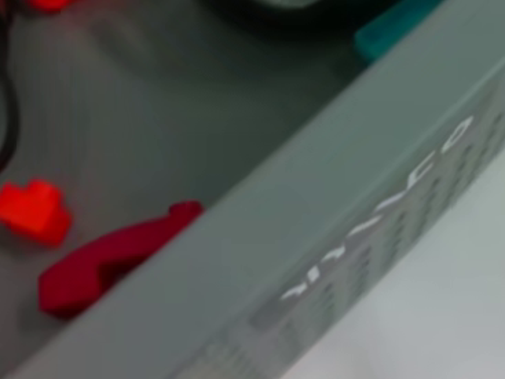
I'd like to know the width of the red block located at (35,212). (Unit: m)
0.015 metres
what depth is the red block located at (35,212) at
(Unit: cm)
22.5 centimetres
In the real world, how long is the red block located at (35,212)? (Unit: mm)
21 millimetres
